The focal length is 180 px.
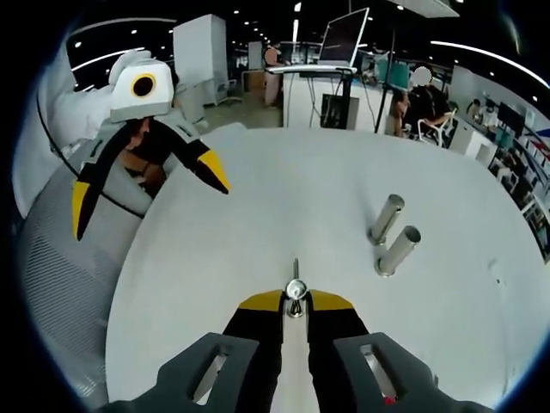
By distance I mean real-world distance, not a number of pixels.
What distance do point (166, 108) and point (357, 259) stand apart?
276 millimetres

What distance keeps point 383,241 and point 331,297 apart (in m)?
0.137

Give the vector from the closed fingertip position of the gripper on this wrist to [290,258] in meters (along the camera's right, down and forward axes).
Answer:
(0.001, -0.010, 0.065)

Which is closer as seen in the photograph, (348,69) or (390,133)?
(348,69)

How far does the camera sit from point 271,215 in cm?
23.4

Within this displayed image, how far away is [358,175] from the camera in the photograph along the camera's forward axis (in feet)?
0.977

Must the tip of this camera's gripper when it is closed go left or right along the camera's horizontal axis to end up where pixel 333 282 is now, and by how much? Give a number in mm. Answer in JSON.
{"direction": "right", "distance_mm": 43}

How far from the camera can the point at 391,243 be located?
20.1cm

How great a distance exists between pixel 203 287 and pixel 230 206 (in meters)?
0.118

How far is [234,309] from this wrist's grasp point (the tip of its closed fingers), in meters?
0.067

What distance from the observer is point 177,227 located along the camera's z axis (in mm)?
217

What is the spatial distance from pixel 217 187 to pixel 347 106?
739 millimetres

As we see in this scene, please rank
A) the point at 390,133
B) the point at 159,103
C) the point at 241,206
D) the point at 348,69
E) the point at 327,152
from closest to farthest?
the point at 159,103 < the point at 241,206 < the point at 327,152 < the point at 348,69 < the point at 390,133

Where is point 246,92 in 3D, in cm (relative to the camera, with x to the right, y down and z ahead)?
(-114.4, -336.6, 433.3)

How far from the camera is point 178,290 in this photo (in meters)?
0.157

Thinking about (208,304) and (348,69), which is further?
(348,69)

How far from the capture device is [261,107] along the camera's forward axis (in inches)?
133.70

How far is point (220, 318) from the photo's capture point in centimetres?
14.2

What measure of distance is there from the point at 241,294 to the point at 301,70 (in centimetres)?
54.3

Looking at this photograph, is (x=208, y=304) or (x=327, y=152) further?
(x=327, y=152)

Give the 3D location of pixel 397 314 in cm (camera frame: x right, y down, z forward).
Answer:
(11.4, 10.6, 13.9)

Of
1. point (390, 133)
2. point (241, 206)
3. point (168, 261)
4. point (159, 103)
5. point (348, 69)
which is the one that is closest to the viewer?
point (159, 103)

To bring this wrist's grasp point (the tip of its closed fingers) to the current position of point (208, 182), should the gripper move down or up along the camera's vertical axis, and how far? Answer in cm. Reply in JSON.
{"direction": "up", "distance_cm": 9.0}

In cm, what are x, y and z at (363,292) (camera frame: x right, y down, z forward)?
(7.9, 8.4, 16.0)

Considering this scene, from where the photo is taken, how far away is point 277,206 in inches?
9.66

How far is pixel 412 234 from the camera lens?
0.132m

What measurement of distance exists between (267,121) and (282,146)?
103.68 inches
